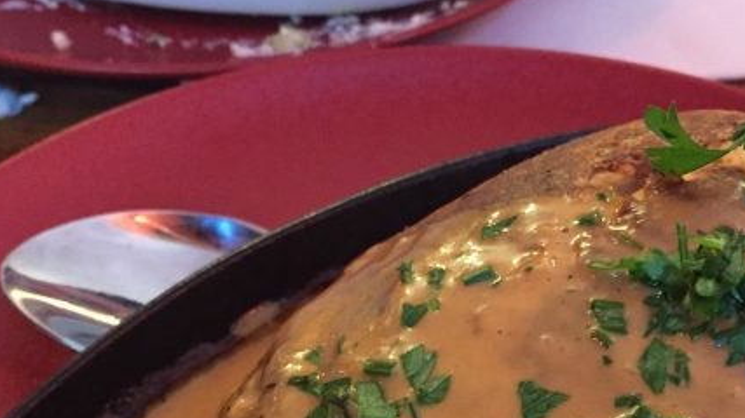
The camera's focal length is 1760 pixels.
<question>Determine the additional camera distance of the spot at (18, 279) over the spot at (712, 263).</question>
<answer>roughly 3.3 in</answer>
<question>So how far away from us is the metal spoon in this picture?</question>
<answer>roughly 14.5 in</answer>
<question>Less than 20 in between the lens and the spot at (44, 354)?</question>
<answer>yes</answer>
<question>I want to know how far the spot at (391, 20) is from the spot at (18, 279).</question>
<answer>roughly 5.6 in</answer>
<question>Taking depth into account, what's the distance between the spot at (712, 263) and the metal spoon near (110, 267)?</question>
<answer>roughly 5.8 in</answer>
<question>The spot at (391, 20) is less than 10 in from camera, true?</question>
<answer>no</answer>
